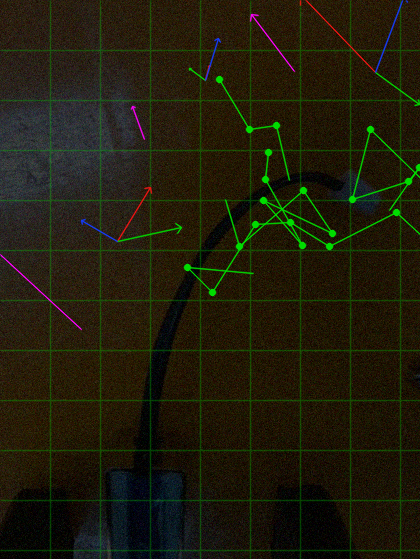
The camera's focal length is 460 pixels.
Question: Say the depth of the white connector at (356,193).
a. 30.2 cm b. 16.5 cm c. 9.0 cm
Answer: c

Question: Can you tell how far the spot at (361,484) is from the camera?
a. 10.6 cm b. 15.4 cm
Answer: a

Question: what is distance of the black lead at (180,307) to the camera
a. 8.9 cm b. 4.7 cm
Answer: a

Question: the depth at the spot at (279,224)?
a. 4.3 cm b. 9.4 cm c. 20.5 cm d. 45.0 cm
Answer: b

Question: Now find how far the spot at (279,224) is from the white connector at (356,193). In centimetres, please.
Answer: 1.5 cm

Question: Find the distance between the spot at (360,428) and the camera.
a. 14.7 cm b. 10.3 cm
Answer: b

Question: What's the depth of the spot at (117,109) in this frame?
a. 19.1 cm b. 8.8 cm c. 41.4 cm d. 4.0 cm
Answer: b

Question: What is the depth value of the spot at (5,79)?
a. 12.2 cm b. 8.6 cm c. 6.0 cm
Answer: b

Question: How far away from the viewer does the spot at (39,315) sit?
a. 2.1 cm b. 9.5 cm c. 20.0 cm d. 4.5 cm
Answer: b

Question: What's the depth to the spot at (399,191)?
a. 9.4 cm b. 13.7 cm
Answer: a

